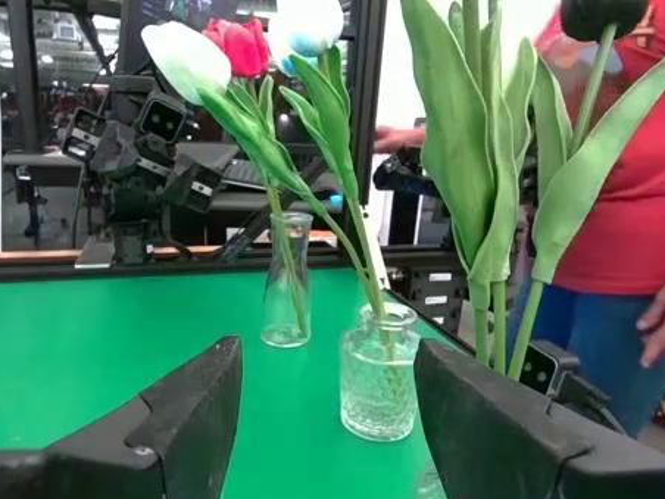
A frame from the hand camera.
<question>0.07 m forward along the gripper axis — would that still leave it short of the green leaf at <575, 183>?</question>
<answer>Yes.</answer>
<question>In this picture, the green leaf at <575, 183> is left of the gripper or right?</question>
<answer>Right.</answer>
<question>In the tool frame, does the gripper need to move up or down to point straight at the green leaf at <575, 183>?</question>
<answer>Up.</answer>
